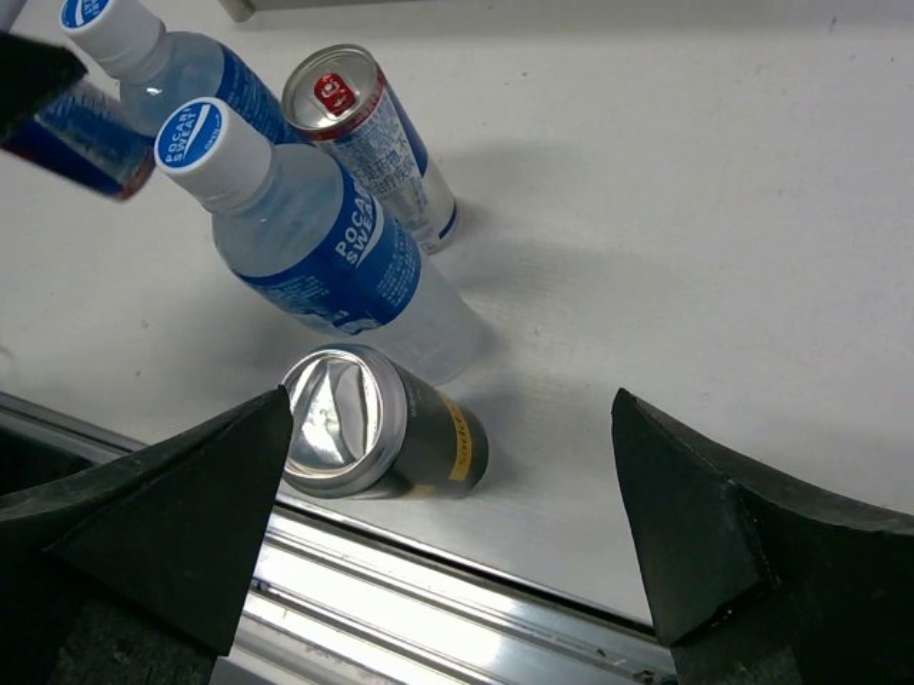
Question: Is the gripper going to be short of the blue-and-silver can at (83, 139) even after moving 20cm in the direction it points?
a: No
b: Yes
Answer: a

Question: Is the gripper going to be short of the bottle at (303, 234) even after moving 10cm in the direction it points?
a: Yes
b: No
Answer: b

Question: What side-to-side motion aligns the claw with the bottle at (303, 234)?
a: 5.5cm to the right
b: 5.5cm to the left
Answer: b

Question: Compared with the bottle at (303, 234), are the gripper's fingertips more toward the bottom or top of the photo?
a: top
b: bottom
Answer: b

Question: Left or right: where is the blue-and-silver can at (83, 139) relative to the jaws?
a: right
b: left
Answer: b

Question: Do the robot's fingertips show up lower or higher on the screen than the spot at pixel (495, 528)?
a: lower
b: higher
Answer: b

